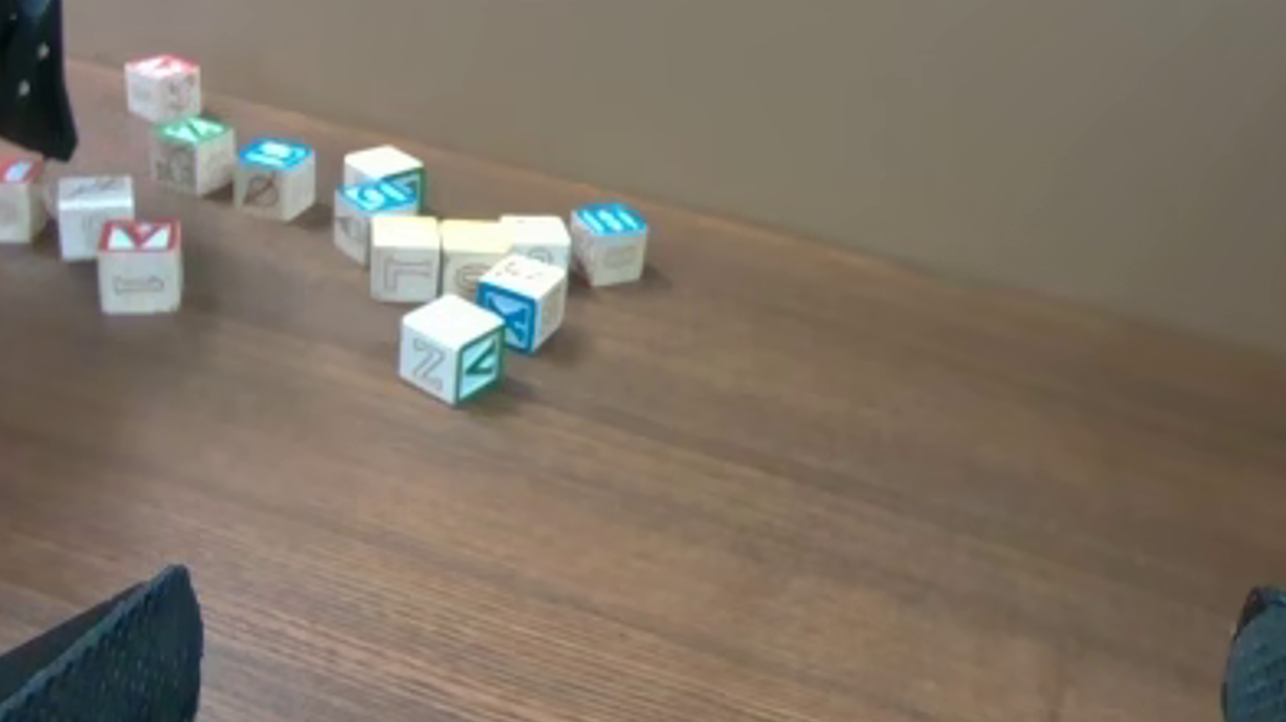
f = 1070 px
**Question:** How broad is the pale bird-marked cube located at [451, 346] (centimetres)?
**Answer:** Probably around 4.1 cm.

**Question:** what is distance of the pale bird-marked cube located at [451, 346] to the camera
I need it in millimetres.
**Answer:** Somewhere near 420 mm.

